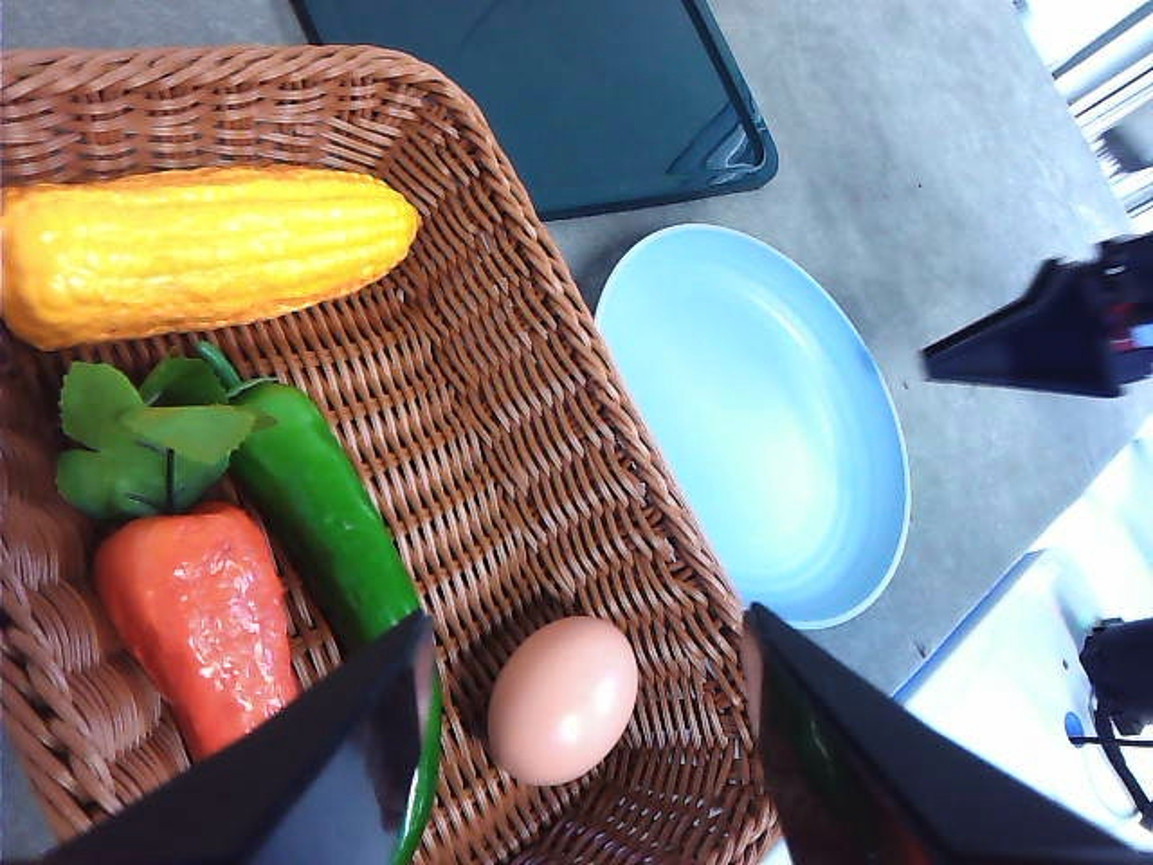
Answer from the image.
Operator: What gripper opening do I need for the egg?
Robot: About 2 inches, judging by the image.
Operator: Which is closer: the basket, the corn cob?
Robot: Going with the corn cob.
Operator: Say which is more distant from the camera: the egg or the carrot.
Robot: The egg lies farther out.
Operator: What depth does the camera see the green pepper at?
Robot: The green pepper sits about 9 inches away.
